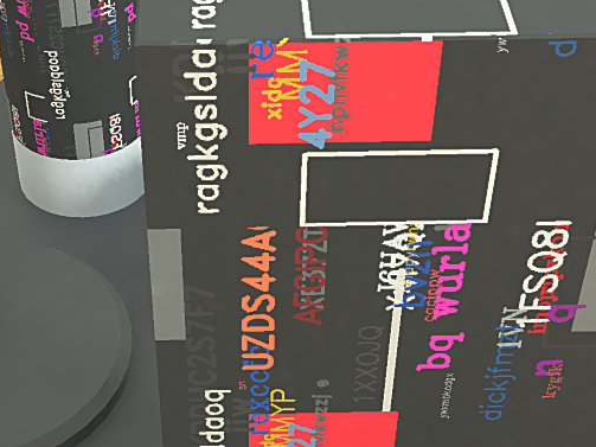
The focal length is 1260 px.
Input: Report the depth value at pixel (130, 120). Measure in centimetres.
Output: 66.5
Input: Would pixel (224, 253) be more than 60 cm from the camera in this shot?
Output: nope
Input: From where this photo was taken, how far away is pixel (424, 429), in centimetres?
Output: 38.5
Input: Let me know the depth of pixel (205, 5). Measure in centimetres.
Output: 30.2
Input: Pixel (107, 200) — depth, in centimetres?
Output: 68.6
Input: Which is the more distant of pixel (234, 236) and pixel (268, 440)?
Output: pixel (268, 440)
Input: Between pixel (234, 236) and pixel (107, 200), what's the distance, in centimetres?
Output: 36.7
